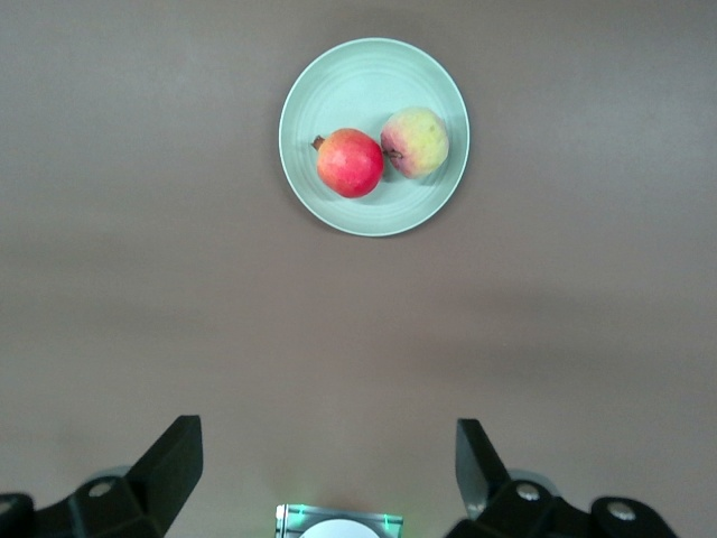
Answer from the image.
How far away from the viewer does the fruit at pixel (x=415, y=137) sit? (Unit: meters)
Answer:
0.465
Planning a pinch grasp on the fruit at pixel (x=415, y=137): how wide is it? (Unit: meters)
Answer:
0.071
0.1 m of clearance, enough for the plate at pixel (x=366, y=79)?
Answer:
no
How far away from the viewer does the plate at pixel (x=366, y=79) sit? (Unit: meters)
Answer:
0.516
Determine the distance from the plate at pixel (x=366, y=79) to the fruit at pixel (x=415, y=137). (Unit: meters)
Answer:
0.112
